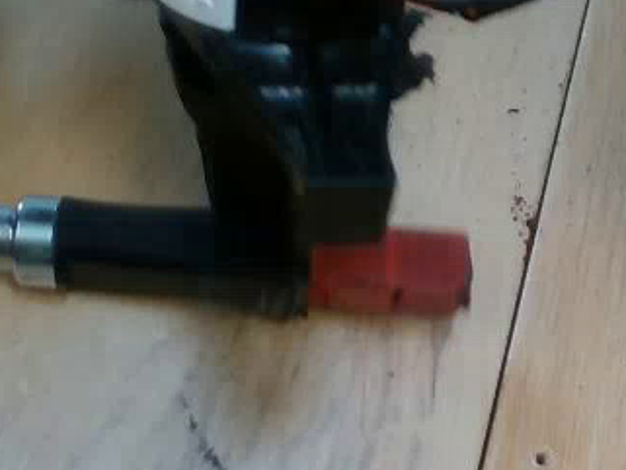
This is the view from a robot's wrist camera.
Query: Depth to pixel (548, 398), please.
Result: 34.7 centimetres
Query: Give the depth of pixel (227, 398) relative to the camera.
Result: 33.2 centimetres
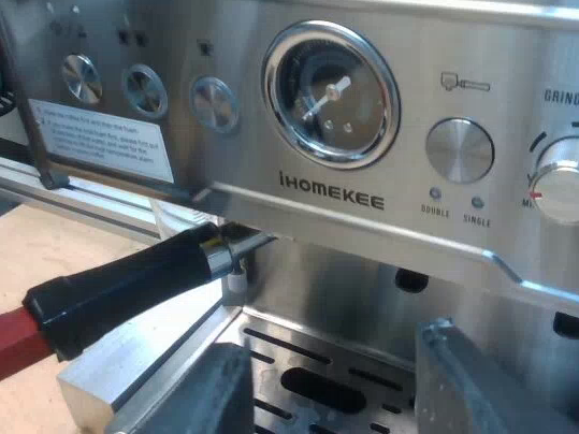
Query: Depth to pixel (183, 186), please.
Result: 25.8 centimetres
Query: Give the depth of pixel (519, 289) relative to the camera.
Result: 19.6 centimetres
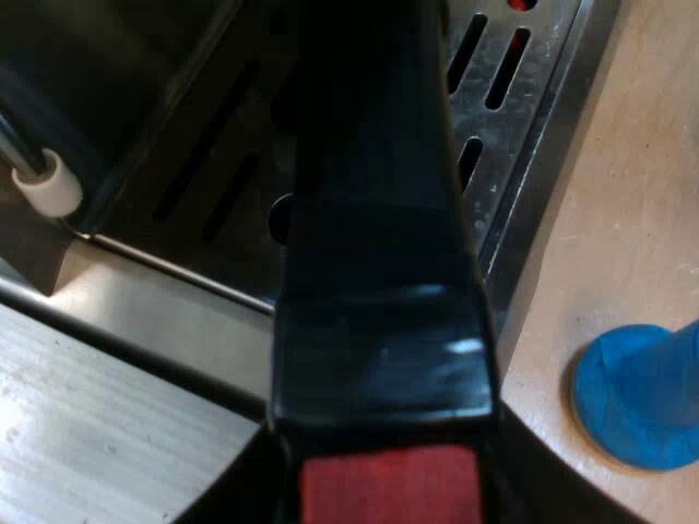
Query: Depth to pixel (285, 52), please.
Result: 23.2 centimetres
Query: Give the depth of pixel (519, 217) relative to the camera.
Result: 21.0 centimetres
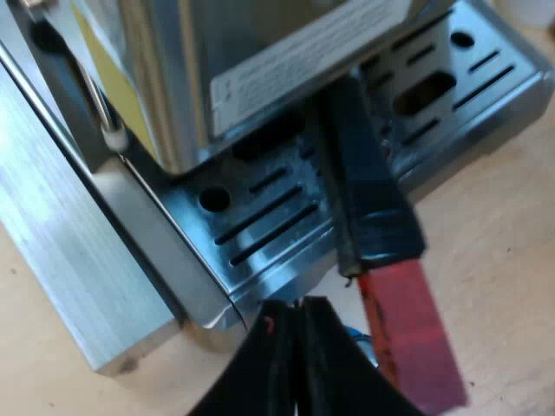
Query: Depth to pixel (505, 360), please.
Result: 36.1 centimetres
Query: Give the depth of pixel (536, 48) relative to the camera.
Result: 39.7 centimetres
